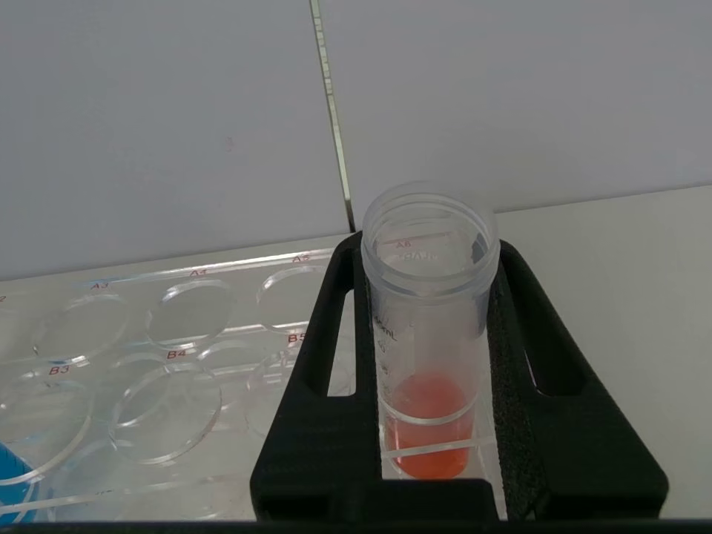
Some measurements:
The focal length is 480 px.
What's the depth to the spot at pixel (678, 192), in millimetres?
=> 304 mm
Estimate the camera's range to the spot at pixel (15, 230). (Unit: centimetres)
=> 29.7 cm
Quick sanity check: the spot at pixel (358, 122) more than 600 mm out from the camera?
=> no
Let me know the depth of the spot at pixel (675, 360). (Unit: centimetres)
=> 21.6 cm
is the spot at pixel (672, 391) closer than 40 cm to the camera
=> yes
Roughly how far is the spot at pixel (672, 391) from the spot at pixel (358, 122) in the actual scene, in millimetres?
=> 201 mm
